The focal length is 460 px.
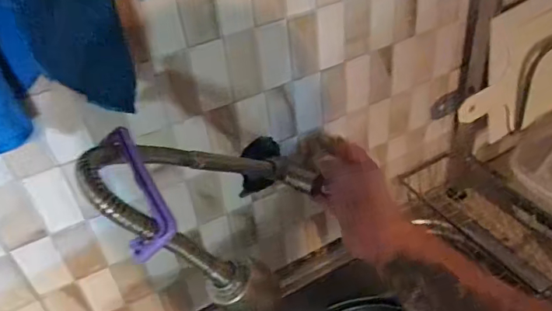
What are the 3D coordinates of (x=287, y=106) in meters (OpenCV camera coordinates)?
(0.013, -0.058, 0.545)

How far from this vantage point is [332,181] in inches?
19.43

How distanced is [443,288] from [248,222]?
12.24 inches

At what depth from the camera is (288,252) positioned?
0.686 metres

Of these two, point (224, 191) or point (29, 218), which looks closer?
point (29, 218)

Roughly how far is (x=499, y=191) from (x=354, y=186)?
1.145ft

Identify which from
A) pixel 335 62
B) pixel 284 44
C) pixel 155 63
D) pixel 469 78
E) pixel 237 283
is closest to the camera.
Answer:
pixel 237 283

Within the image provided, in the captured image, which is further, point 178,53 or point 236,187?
point 236,187

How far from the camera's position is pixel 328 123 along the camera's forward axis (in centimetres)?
59.4

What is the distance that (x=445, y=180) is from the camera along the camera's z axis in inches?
30.04

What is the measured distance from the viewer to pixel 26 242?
466 mm

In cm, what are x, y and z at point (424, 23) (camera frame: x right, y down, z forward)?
(19.1, -17.0, 58.9)

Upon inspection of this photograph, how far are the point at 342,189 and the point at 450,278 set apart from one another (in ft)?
0.534

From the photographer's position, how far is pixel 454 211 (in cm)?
75.8

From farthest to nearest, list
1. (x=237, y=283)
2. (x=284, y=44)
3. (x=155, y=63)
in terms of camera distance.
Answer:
(x=284, y=44)
(x=155, y=63)
(x=237, y=283)

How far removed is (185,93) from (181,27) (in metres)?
0.068

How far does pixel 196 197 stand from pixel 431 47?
0.371 metres

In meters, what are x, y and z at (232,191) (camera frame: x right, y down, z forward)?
(-0.055, 0.045, 0.568)

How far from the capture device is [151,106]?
0.452 m

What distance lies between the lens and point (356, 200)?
471 millimetres

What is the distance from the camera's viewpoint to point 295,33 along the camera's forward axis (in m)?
0.498

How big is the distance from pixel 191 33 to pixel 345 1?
0.183 m
